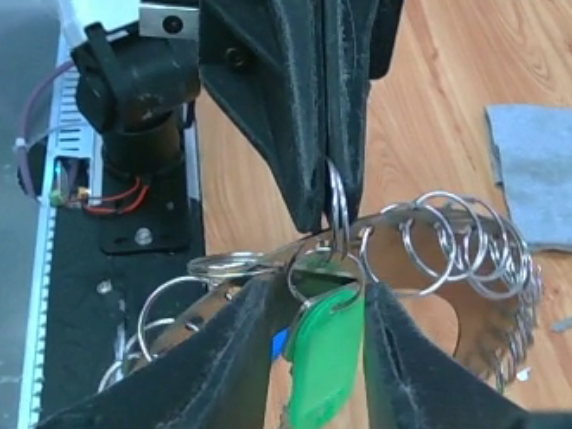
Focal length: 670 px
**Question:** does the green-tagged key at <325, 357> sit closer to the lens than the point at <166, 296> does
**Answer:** Yes.

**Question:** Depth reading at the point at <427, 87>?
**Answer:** The distance from the camera to the point at <427, 87> is 682 millimeters.

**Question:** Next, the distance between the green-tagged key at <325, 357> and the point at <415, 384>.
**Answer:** Between the green-tagged key at <325, 357> and the point at <415, 384>, the distance is 74 millimeters.

